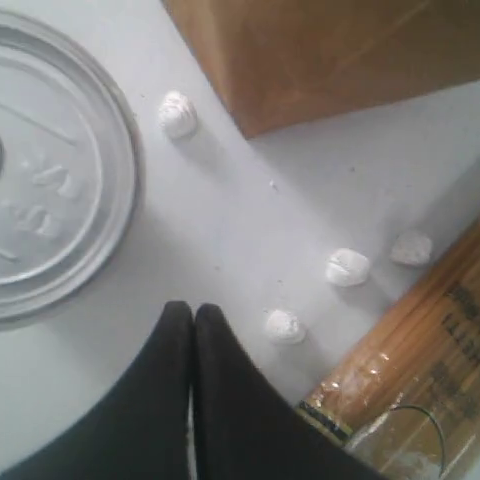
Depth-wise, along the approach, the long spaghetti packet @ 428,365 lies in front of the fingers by 3.7 inches.
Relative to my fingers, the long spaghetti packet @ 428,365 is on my right.
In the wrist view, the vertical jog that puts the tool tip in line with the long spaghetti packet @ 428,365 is 2.9 inches down.
